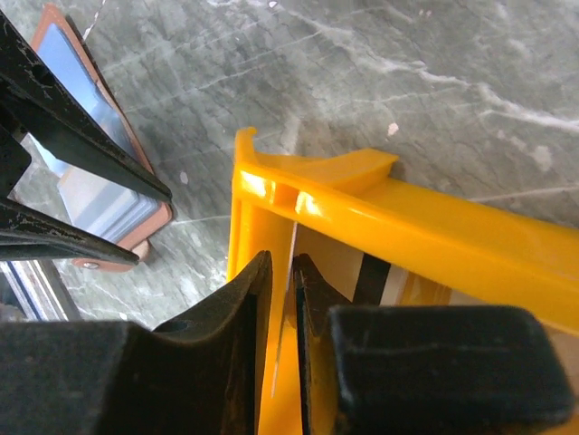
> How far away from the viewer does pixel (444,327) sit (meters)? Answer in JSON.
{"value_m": 0.03}
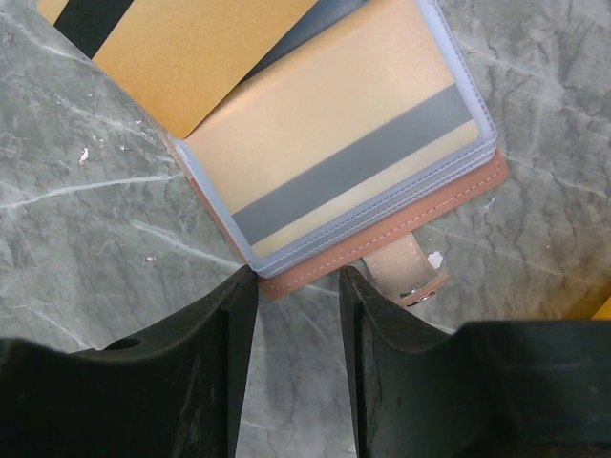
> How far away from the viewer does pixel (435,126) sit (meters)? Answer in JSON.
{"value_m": 0.12}
